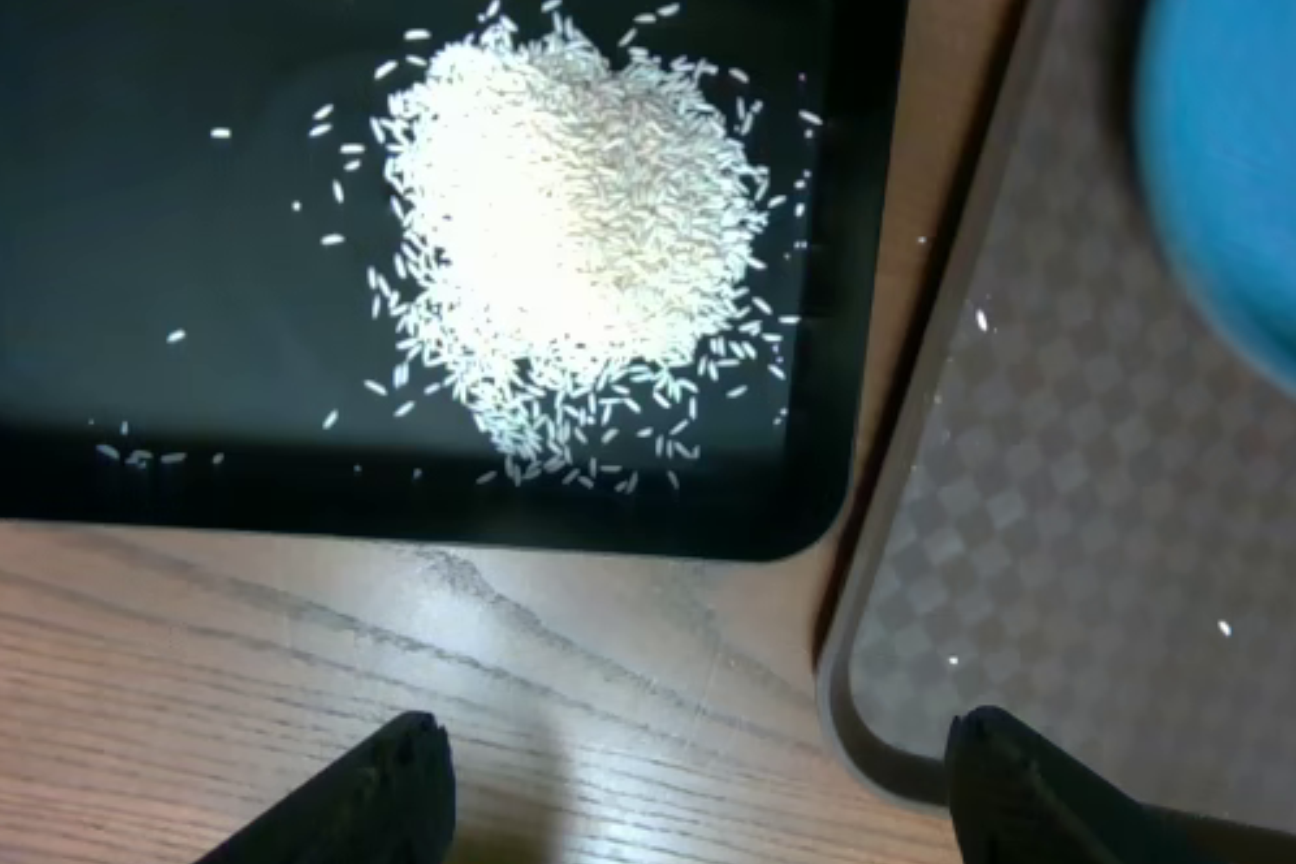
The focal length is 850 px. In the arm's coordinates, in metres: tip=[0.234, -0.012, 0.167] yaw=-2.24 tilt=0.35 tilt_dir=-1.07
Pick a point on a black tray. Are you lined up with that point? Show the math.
Black tray: at (76, 230)
Going straight down, the gripper lands at: (610, 487)
Error right in the image ≈ -0.151 m
Error up in the image ≈ 0.075 m
Image right, in the arm's axes = (cos(yaw), sin(yaw)) = (cos(-2.24), sin(-2.24)) = (-0.620, -0.784)
Image up, in the arm's axes = (-sin(yaw), cos(yaw)) = (0.784, -0.620)
Move = error right · image right + error up · image up = -0.151 · (-0.620, -0.784) + 0.075 · (0.784, -0.620) = (0.152, 0.072) m
New position = tip + move = (0.234, -0.012) + (0.152, 0.072) = (0.386, 0.060) m
Distance to move = √(0.152² + 0.072²) = 0.168 m
Lined up (within 0.02 m)? 0.168 ≥ 0.02, so no
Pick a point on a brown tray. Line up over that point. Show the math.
Brown tray: at (1193, 571)
Going straight down, the gripper lands at: (610, 487)
Error right in the image ≈ 0.207 m
Error up in the image ≈ -0.033 m
Image right, in the arm's axes = (cos(yaw), sin(yaw)) = (cos(-2.24), sin(-2.24)) = (-0.620, -0.784)
Image up, in the arm's axes = (-sin(yaw), cos(yaw)) = (0.784, -0.620)
Move = error right · image right + error up · image up = 0.207 · (-0.620, -0.784) + (-0.033) · (0.784, -0.620) = (-0.154, -0.142) m
New position = tip + move = (0.234, -0.012) + (-0.154, -0.142) = (0.080, -0.154) m
Distance to move = √((-0.154)² + (-0.142)²) = 0.209 m
Lined up to begin with (within 0.02 m)? 0.209 ≥ 0.02, so no
